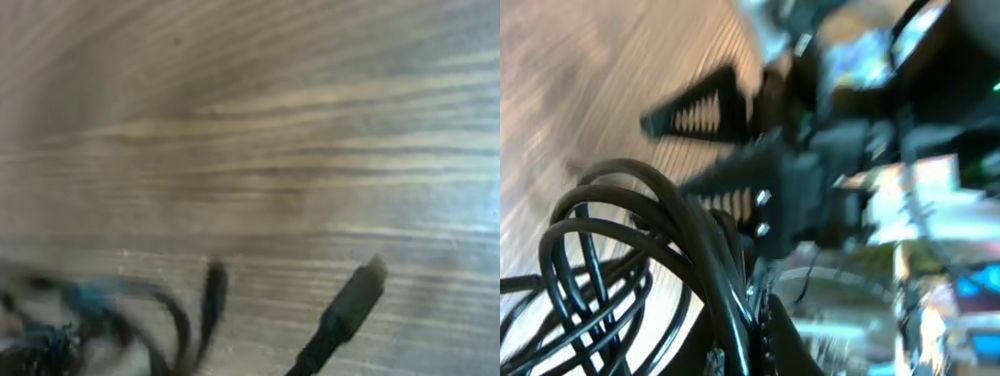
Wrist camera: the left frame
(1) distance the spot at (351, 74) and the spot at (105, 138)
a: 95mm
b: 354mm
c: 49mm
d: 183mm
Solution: d
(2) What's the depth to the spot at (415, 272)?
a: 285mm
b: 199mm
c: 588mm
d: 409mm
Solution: b
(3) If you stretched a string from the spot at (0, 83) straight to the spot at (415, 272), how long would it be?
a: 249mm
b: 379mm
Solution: b
